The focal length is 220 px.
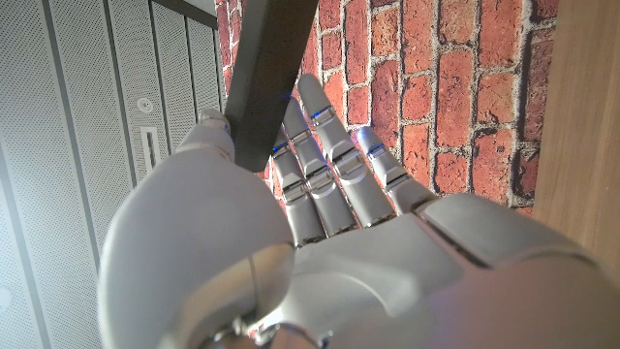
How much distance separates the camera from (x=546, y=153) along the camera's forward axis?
0.38 metres

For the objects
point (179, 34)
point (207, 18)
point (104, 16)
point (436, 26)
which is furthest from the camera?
point (207, 18)

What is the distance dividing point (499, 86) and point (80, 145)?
4.899 ft

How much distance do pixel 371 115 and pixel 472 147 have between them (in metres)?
0.22

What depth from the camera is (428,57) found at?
0.47 m

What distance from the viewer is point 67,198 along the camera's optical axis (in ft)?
3.08

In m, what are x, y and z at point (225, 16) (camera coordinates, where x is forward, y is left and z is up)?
(0.747, 0.276, 0.517)

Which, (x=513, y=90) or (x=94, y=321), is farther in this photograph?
(x=94, y=321)

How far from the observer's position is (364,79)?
54.4 centimetres

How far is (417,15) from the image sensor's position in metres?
0.47

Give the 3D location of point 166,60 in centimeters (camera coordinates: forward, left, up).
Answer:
(125.8, 80.9, 63.7)

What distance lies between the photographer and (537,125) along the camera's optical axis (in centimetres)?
40.2

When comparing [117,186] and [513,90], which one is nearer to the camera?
[513,90]

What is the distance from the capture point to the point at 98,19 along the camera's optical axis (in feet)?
3.32

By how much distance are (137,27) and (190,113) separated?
454 mm

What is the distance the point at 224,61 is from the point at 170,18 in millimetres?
861

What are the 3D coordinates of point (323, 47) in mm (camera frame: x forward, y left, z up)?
(589, -49, 332)

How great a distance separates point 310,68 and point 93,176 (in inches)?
43.80

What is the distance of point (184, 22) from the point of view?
1345 millimetres

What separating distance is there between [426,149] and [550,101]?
20.0 centimetres

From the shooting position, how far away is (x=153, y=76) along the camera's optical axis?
3.963 feet

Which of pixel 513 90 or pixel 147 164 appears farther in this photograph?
pixel 147 164

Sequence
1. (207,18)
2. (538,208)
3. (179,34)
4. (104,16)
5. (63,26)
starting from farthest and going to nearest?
(207,18) > (179,34) > (104,16) > (63,26) > (538,208)
